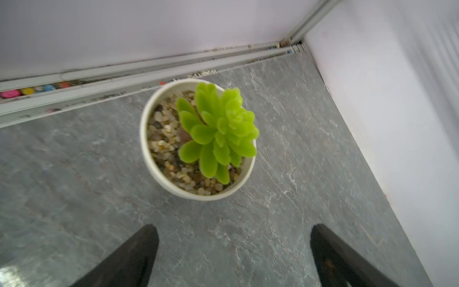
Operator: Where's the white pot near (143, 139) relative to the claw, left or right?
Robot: left
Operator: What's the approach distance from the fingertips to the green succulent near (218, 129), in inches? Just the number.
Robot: 1.1
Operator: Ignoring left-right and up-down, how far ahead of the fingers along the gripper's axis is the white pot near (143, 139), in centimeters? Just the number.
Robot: 2.8
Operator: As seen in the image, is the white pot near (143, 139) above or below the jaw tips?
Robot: Above.
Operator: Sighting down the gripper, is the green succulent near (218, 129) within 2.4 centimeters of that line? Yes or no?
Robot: No.
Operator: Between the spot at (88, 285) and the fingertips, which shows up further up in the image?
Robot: The fingertips.
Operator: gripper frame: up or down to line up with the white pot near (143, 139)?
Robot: up
